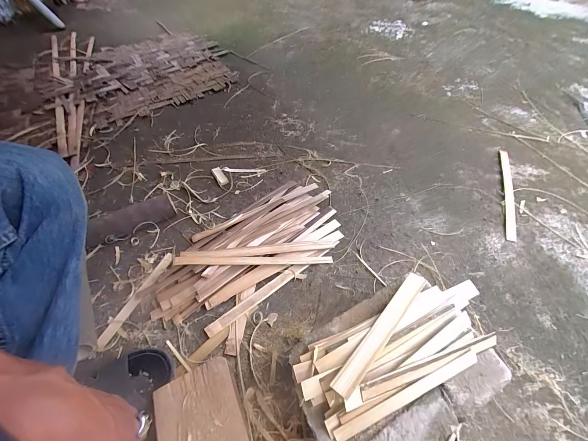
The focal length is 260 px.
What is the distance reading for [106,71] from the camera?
116.6cm

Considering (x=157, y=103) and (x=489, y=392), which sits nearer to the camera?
(x=489, y=392)

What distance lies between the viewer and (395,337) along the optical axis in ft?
1.236

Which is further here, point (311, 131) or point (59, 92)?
point (59, 92)

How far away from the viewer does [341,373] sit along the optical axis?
0.352 m

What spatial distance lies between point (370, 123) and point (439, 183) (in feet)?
1.063

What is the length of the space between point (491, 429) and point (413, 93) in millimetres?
1019

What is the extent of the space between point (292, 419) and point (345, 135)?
2.573ft

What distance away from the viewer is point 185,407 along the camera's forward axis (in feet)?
1.334

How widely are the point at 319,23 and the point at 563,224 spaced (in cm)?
145.2

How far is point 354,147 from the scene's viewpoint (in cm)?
84.6

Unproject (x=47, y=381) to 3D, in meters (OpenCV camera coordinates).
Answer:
(-0.229, 0.150, 0.245)

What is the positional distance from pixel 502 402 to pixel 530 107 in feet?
3.185

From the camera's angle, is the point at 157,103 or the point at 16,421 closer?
the point at 16,421

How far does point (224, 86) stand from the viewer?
3.631ft

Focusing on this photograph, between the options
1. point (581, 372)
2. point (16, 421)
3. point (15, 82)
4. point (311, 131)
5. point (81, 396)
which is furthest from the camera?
point (15, 82)

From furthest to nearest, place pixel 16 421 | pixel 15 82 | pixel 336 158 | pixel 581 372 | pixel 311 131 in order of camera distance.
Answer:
pixel 15 82, pixel 311 131, pixel 336 158, pixel 581 372, pixel 16 421

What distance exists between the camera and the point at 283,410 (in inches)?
16.91

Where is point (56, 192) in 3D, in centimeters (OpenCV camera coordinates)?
(-26.9, -3.2, 29.9)

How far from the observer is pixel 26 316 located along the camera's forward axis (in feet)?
1.028

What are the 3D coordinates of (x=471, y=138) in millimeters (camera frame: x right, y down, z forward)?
(574, -265, 853)

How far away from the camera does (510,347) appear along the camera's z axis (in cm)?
48.7

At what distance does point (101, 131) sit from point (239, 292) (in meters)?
0.804
